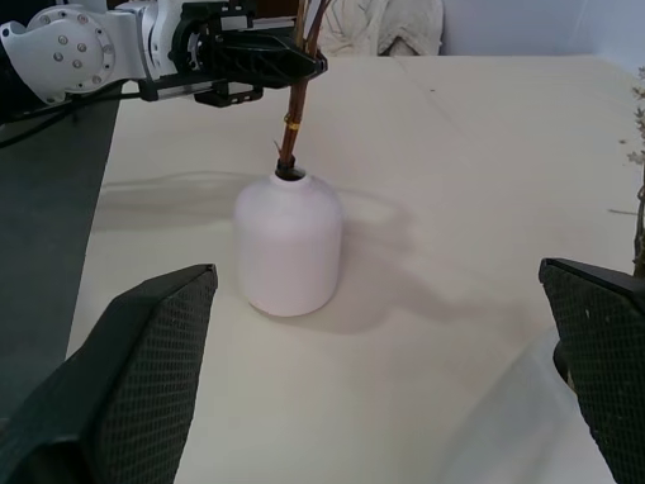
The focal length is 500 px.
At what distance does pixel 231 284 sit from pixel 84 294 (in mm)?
100

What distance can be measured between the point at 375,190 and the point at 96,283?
9.99 inches

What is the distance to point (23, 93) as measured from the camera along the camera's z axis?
0.333 m

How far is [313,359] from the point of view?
322 mm

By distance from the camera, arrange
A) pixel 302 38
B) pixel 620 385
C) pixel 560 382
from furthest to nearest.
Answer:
pixel 302 38, pixel 560 382, pixel 620 385

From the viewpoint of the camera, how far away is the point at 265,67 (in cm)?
27.9

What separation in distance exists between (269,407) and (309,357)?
0.142 ft

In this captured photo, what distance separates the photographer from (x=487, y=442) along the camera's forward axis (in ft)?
0.575

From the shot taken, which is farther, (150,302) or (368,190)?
(368,190)

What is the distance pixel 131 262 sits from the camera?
0.376 metres

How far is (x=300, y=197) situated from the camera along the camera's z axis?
303 mm

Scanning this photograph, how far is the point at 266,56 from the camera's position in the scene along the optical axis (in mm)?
275

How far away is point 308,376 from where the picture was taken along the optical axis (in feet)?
1.022

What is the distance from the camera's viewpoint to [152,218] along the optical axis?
0.421 m

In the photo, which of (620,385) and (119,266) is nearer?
(620,385)

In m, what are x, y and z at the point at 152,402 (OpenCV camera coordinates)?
(-0.024, 0.022, 0.071)

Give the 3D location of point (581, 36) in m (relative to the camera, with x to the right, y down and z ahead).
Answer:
(0.470, -0.375, 0.874)

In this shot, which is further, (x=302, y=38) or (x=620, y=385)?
(x=302, y=38)

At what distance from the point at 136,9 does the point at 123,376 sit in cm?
33.4

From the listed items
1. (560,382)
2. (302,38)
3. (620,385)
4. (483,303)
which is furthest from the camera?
(483,303)

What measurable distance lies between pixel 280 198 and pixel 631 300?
0.244 meters

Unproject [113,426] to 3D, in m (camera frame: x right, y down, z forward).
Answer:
(-0.025, 0.022, 0.060)

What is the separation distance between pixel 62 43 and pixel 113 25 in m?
0.034
